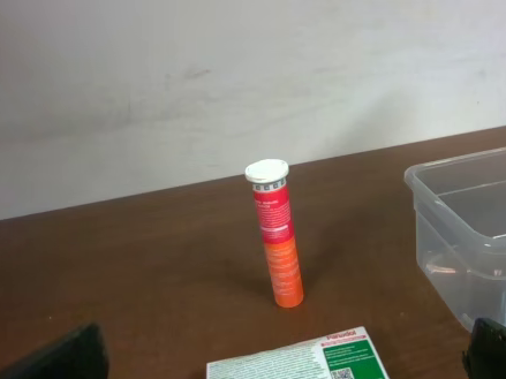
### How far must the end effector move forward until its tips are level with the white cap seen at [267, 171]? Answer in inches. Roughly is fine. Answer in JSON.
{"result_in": 8}

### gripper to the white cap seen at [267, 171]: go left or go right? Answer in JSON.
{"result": "left"}

